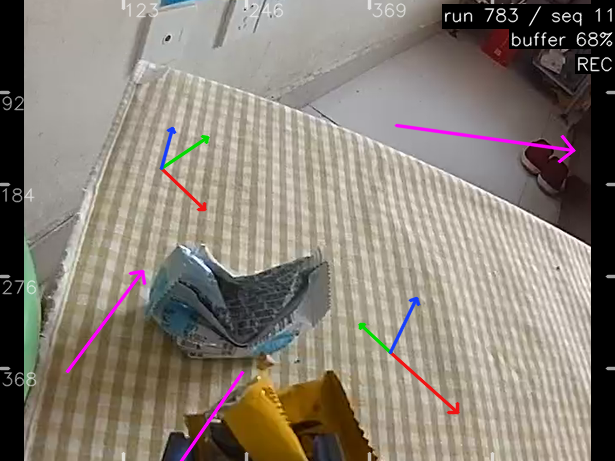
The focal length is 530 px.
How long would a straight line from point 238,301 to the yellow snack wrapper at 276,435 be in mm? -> 130 millimeters
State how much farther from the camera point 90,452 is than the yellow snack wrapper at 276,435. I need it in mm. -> 86 millimeters
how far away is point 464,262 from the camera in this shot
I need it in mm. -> 385 millimeters
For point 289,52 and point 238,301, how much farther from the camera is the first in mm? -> 797 millimeters
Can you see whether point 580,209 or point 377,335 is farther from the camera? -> Point 580,209
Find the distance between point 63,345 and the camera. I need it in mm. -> 220 millimeters
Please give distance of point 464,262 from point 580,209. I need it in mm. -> 1201 millimeters
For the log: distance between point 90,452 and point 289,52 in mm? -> 957 millimeters
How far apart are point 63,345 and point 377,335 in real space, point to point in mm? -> 175 millimeters
